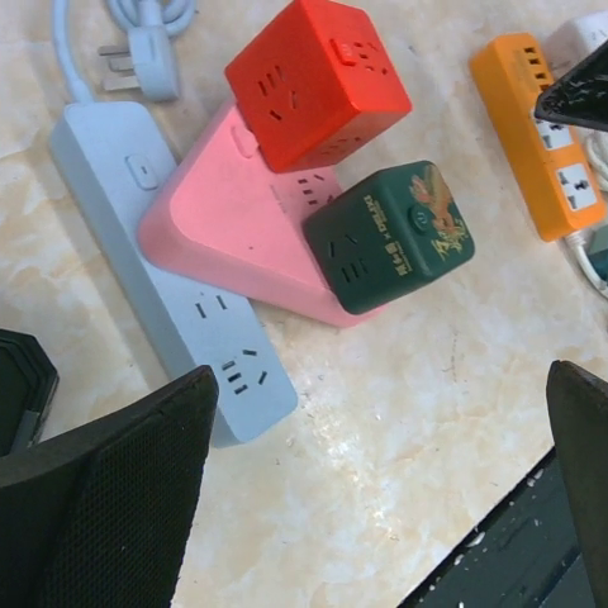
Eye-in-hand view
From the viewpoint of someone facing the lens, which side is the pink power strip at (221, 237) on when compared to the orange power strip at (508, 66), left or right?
right
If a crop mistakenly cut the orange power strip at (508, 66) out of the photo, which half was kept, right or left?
left
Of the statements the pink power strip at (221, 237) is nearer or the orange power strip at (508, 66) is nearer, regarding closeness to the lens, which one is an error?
the orange power strip is nearer
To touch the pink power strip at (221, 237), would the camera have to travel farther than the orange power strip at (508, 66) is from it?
no
